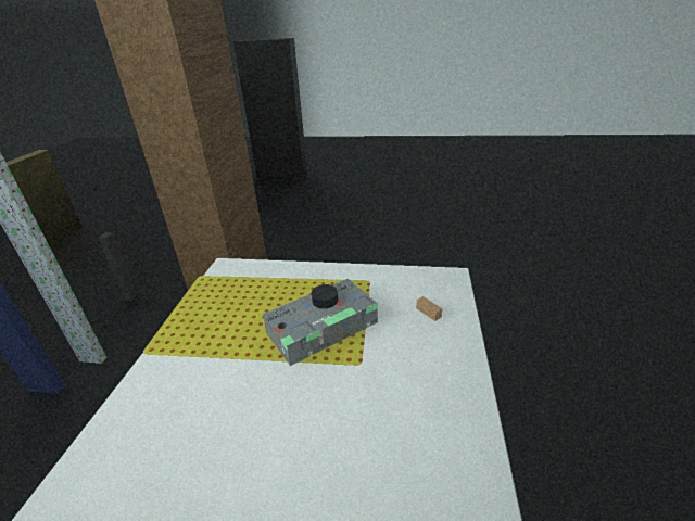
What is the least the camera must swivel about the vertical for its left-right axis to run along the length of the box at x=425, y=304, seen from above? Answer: 54°
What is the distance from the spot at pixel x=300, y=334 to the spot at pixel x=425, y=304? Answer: 0.279 m
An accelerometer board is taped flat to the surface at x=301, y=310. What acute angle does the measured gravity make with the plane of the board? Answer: 90°
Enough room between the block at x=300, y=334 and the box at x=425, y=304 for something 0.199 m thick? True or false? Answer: false
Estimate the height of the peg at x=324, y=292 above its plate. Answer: 0.022 m
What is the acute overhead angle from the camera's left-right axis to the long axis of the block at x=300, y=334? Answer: 34°
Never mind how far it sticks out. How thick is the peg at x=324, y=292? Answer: 0.054 m
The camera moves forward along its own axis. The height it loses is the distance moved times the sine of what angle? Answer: 32°
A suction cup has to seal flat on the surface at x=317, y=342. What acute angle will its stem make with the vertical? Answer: 90°
